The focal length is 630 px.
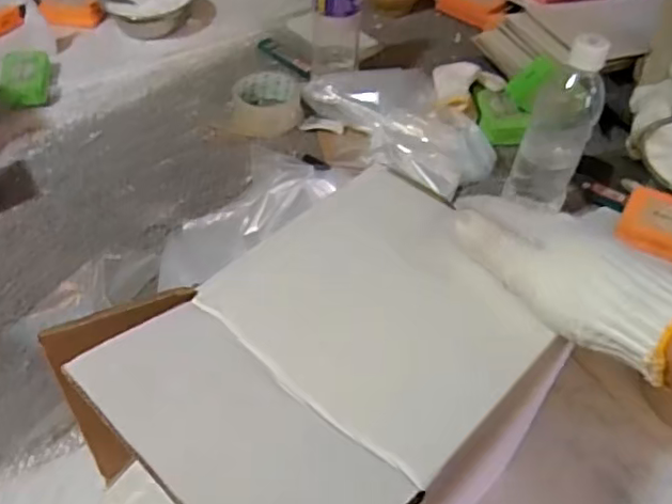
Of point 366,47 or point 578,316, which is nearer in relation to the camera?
point 578,316

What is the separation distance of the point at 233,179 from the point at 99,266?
0.234m

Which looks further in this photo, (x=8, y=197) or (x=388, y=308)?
(x=8, y=197)

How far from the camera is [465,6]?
42.20 inches

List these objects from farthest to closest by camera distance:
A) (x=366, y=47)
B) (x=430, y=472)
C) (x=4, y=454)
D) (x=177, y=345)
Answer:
(x=366, y=47)
(x=4, y=454)
(x=177, y=345)
(x=430, y=472)

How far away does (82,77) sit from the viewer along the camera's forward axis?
3.120 feet

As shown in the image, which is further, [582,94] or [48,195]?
[48,195]

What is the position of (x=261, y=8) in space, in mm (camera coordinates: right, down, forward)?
(-131, -426, 1093)

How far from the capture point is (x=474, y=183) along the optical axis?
81.3cm

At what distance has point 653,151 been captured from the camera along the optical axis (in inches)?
30.20

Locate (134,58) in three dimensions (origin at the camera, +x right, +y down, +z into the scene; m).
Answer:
(-0.325, -0.312, 0.989)

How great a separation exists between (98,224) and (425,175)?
1.298 ft

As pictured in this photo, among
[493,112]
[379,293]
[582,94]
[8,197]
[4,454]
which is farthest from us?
[493,112]

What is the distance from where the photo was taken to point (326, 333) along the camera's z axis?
13.31 inches

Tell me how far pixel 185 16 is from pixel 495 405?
909 millimetres

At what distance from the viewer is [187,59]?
0.989 meters

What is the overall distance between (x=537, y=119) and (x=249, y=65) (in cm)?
48.2

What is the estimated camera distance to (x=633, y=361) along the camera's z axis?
325mm

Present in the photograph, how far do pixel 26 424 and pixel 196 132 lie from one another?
44.9cm

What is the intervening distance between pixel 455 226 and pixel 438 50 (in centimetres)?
73.1

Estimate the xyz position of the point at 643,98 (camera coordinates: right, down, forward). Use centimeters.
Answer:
(39.6, -19.9, 86.4)

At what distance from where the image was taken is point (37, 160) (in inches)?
31.74

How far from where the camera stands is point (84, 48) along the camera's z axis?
0.990 meters
